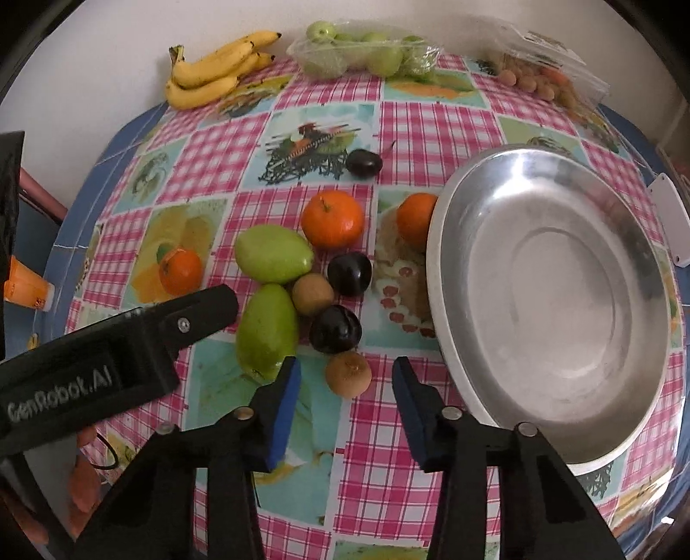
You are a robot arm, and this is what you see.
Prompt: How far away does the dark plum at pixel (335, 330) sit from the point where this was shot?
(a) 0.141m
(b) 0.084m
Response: (a) 0.141m

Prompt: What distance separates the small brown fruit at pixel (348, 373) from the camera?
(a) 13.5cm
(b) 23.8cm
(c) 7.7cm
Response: (a) 13.5cm

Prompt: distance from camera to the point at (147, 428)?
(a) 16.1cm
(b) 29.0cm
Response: (a) 16.1cm

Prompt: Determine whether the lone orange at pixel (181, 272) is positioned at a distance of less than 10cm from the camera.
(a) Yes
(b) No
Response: (b) No

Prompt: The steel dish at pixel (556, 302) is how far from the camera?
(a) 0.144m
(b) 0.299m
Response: (a) 0.144m

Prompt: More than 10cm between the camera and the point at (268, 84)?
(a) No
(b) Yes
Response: (b) Yes

